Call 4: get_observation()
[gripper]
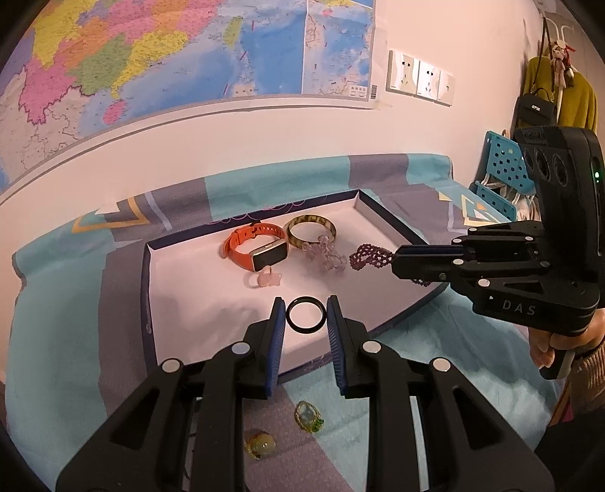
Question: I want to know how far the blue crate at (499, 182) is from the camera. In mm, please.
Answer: Around 636 millimeters

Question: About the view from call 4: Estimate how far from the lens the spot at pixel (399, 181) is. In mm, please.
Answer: Around 480 millimeters

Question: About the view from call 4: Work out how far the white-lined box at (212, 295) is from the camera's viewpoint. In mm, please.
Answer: Around 213 millimeters

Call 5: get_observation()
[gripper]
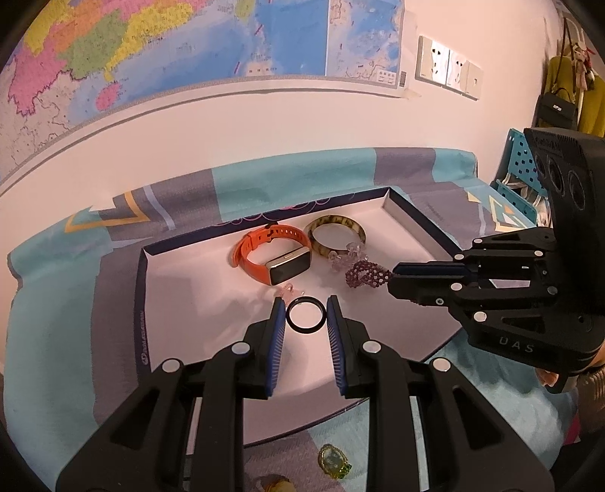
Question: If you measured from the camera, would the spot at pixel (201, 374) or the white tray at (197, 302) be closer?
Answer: The spot at pixel (201, 374)

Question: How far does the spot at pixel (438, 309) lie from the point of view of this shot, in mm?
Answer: Around 187 millimeters

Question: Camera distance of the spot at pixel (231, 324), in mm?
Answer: Around 171 millimeters

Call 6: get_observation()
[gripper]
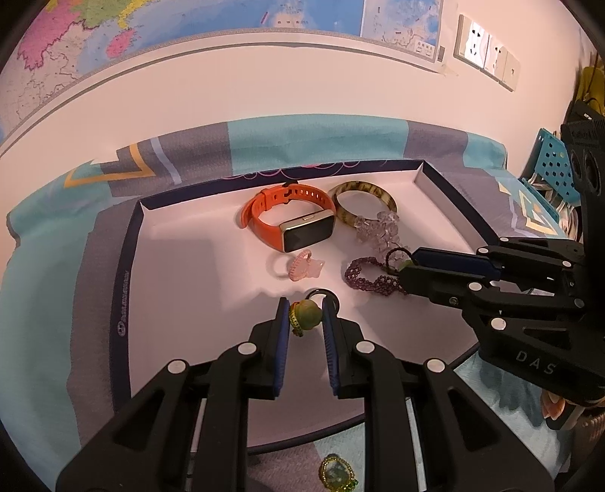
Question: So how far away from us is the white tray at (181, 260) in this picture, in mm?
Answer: Around 157 millimeters

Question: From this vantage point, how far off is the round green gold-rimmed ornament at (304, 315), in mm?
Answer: Around 116 millimeters

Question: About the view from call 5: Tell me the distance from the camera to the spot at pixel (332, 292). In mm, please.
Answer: Around 199 millimeters

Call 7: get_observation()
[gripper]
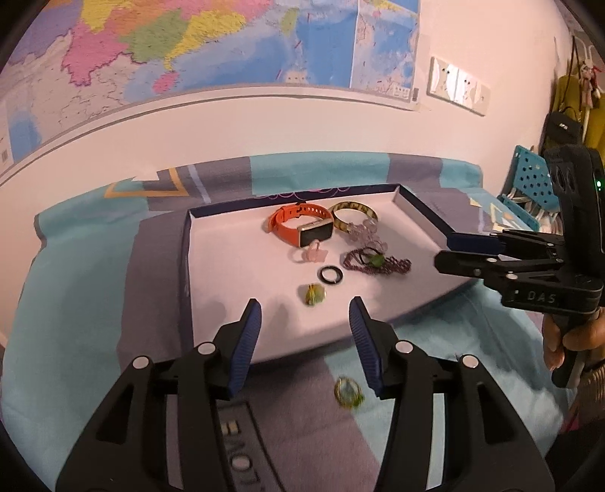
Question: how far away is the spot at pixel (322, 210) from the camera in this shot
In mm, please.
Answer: Around 278 millimeters

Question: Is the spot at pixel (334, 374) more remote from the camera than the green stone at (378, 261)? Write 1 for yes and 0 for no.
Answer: 0

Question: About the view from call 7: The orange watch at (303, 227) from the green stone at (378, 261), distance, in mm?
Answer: Around 84 millimeters

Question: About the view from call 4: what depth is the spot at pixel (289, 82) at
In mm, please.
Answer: Around 285 millimeters

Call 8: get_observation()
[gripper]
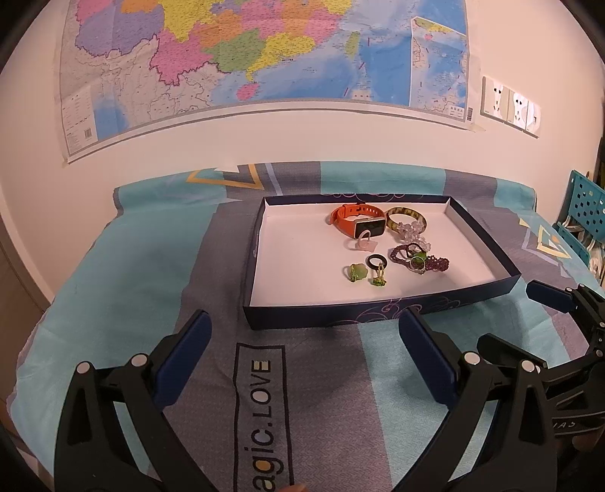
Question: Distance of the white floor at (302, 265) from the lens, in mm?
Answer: Around 248 millimeters

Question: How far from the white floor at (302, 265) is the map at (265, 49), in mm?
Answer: Around 336 millimeters

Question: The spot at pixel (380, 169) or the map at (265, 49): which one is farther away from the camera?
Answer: The spot at pixel (380, 169)

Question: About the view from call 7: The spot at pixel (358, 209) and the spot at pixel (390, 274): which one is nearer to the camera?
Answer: The spot at pixel (390, 274)

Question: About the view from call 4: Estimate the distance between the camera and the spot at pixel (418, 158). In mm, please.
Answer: Around 482 millimeters

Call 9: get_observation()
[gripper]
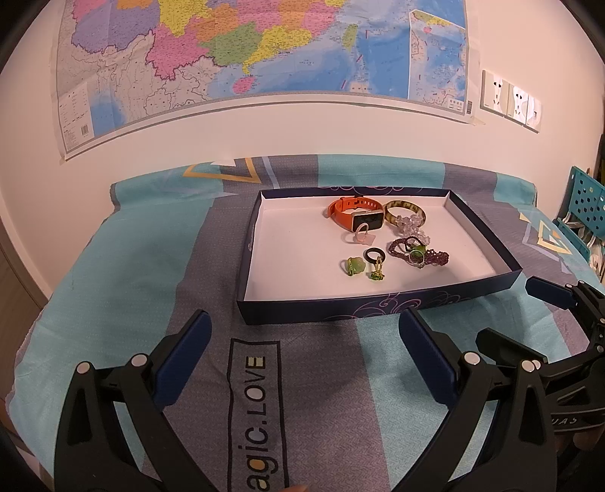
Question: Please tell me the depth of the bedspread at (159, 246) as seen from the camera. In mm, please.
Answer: Around 264 millimeters

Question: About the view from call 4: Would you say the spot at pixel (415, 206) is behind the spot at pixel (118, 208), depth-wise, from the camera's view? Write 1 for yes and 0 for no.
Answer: 1

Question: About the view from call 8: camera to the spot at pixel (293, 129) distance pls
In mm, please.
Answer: Around 357 millimeters

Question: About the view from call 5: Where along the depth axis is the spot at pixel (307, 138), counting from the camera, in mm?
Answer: Around 306 millimeters

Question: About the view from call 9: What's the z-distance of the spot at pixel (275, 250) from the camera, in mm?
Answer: Around 253 millimeters

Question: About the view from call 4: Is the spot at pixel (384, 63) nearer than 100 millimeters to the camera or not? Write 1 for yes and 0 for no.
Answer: 0

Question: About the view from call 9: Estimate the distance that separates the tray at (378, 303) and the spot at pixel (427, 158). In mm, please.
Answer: Around 352 millimeters

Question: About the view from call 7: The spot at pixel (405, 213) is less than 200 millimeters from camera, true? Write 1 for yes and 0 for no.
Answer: 0

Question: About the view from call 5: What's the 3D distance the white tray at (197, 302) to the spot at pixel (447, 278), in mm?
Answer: Around 192 millimeters

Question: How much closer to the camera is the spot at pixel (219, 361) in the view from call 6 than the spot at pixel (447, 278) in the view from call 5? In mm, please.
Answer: 50 millimeters

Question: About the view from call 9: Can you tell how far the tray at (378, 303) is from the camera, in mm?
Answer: Around 172 millimeters

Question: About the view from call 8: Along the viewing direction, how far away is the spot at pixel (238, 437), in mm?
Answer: Around 111 millimeters

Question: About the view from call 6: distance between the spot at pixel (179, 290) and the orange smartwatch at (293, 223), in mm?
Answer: Around 93 millimeters

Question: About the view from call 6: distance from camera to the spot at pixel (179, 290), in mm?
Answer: Around 142 millimeters

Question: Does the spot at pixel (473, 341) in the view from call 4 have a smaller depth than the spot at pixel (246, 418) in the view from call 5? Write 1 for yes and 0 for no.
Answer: 0

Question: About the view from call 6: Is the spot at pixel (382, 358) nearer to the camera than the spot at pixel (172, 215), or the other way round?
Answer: The spot at pixel (382, 358)

